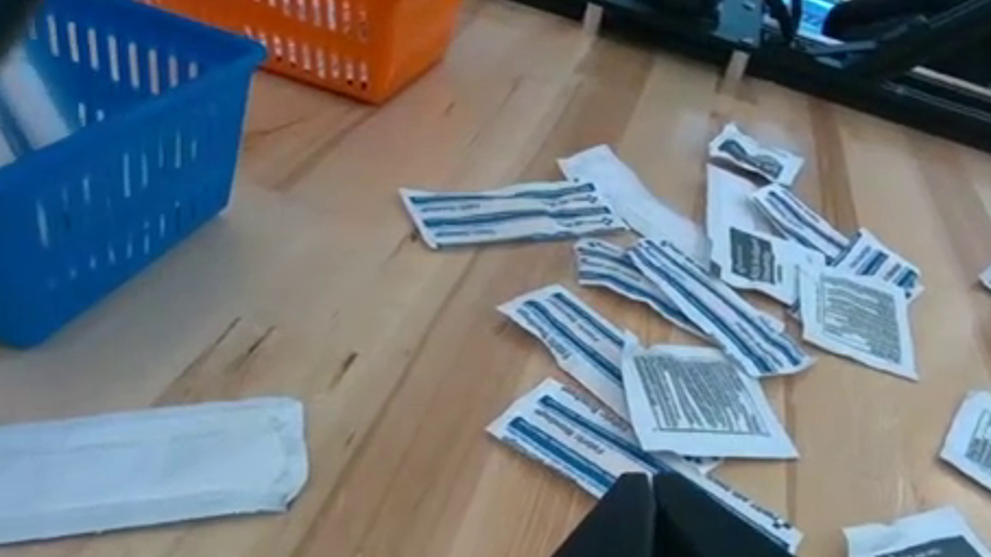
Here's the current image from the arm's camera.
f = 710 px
1. For an observer opposite the camera and looking at it, does the plain white packet located at (25, 481) appear to the left of the blue-striped packet located at (743, 328)?
no
2. If the aim is to nudge the plain white packet located at (25, 481) so it ends up further from the blue-striped packet located at (743, 328), should the gripper contact the plain white packet located at (25, 481) on its right or left side from the camera's perspective?
right
3. Moving at the same steady speed straight from the camera, which could the gripper reach last, the plain white packet located at (25, 481) or the blue-striped packet located at (743, 328)?
the blue-striped packet
4. In top-left-origin pixel coordinates, would checking whether the y of the plain white packet located at (25, 481) exceeds the y of the blue-striped packet located at (743, 328) return true?
yes
